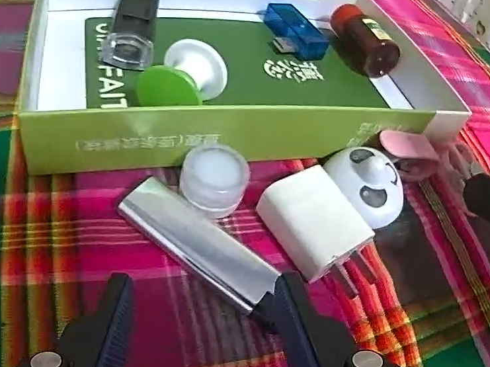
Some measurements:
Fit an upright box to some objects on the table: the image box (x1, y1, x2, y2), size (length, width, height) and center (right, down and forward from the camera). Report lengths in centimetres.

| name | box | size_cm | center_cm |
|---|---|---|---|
| small clear round container | [180, 144, 249, 220] | [2.5, 2.5, 1.8] | [-1.3, 0.1, 16.5] |

